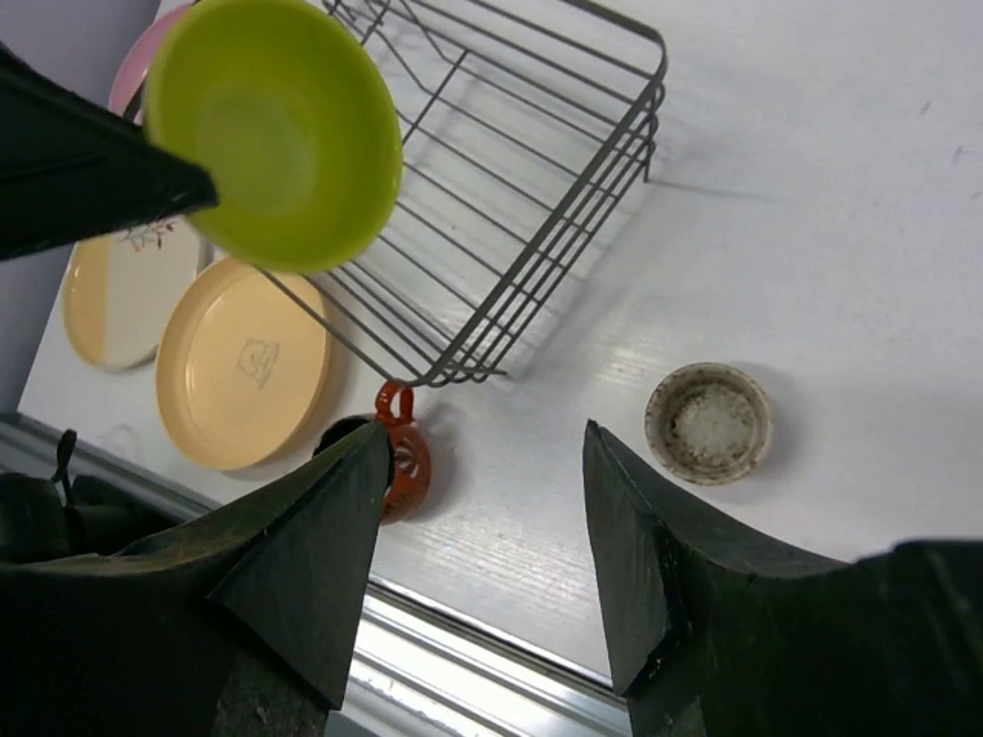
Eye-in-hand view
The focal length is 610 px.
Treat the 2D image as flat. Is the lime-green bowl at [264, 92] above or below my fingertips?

Above

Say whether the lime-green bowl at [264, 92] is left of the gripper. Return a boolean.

True

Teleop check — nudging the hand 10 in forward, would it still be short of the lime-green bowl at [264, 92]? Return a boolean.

False

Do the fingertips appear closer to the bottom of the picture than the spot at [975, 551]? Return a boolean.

False

